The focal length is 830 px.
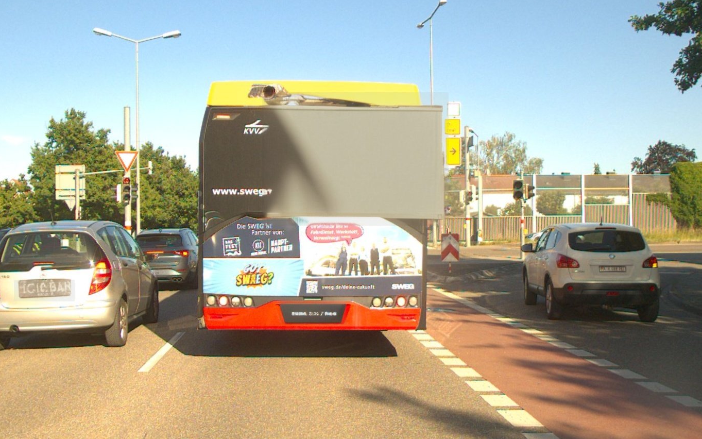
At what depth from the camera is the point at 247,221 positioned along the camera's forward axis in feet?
29.6

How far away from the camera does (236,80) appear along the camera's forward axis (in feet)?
29.9

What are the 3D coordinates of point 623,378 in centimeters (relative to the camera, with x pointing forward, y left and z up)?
(865, -280, -156)

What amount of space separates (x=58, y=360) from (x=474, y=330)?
5947 mm

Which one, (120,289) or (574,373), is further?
(120,289)

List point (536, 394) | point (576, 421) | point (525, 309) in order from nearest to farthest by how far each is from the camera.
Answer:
point (576, 421), point (536, 394), point (525, 309)

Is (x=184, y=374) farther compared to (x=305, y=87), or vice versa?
(x=305, y=87)

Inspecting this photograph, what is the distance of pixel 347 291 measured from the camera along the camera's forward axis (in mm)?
9035

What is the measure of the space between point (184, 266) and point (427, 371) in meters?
11.4

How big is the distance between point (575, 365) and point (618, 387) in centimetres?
126

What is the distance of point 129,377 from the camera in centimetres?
824

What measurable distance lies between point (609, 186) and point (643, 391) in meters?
61.5

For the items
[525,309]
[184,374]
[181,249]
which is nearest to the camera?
[184,374]

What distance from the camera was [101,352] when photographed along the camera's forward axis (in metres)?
10.1

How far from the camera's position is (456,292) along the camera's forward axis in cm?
1941

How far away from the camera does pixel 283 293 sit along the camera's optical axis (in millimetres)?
9007

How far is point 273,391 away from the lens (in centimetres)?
767

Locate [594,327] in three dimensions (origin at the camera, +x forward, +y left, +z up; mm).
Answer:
(13008, -3765, -1591)

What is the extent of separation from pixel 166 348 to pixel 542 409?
201 inches

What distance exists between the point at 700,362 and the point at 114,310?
7.03 meters

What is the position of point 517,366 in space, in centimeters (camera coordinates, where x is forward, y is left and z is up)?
(923, -183, -154)

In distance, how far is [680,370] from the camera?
9212mm

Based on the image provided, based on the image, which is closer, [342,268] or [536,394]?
[536,394]
